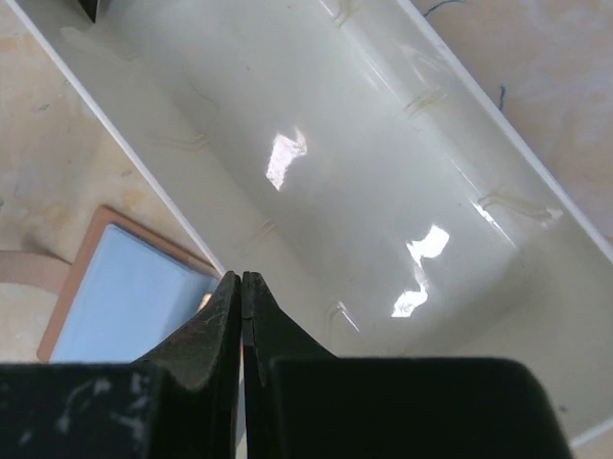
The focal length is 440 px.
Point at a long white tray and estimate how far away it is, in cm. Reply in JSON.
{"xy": [341, 169], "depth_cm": 21.9}
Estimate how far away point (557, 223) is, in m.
0.200
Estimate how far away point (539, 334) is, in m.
0.206
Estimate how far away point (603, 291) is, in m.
0.199
